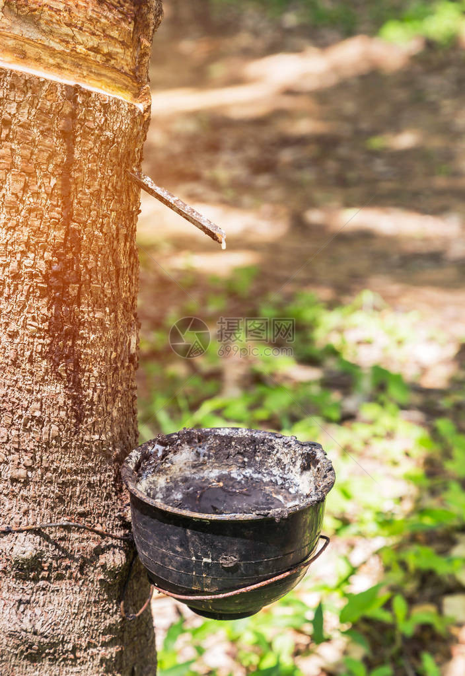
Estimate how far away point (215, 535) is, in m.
1.260
